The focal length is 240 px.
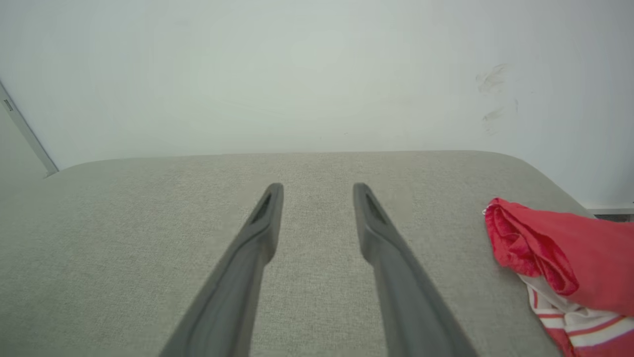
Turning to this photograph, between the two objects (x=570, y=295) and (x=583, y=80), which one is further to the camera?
(x=583, y=80)

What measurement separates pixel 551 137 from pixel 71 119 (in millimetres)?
1440

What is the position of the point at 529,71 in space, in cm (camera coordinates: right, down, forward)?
(50.3, -24.2, 55.0)

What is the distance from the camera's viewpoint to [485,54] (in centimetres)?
54.6

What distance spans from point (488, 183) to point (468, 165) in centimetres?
6.1

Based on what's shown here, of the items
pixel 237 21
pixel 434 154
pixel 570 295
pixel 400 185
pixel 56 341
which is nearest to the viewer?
pixel 570 295

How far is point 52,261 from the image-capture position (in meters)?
0.295

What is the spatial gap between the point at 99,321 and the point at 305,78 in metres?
0.583

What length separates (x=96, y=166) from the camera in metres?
0.584

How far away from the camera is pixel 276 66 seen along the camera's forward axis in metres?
0.611

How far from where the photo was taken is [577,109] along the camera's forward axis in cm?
57.6

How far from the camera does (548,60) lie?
1.753 feet

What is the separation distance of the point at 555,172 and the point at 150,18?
45.77 inches

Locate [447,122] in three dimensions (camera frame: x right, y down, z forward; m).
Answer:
(0.345, -0.136, 0.631)

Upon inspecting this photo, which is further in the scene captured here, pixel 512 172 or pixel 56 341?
pixel 512 172

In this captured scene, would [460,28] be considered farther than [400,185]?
Yes

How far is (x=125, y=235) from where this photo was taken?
1.079ft

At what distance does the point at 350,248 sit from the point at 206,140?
2.024 ft

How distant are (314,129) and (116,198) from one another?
0.468 metres

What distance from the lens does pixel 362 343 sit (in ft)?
0.673

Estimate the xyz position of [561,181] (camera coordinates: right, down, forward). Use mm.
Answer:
(712, 22, 672)

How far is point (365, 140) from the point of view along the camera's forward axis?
26.78 inches

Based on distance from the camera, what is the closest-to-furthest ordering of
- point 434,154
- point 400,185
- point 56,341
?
point 56,341
point 400,185
point 434,154
